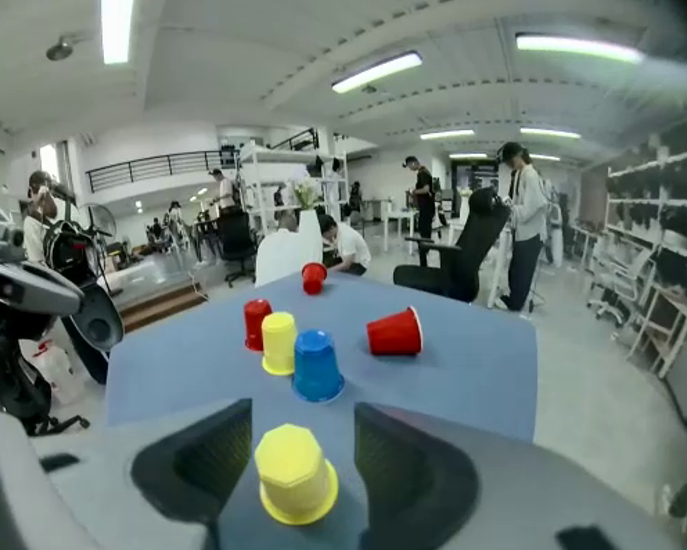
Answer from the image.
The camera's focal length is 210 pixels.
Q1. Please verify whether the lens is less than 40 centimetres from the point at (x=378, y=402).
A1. yes

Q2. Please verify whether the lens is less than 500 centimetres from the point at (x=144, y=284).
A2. yes

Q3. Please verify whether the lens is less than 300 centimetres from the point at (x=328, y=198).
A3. no

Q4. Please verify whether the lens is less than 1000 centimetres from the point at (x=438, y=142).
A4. yes

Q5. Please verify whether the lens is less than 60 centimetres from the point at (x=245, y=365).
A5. yes

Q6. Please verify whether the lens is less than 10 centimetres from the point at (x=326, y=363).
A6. no

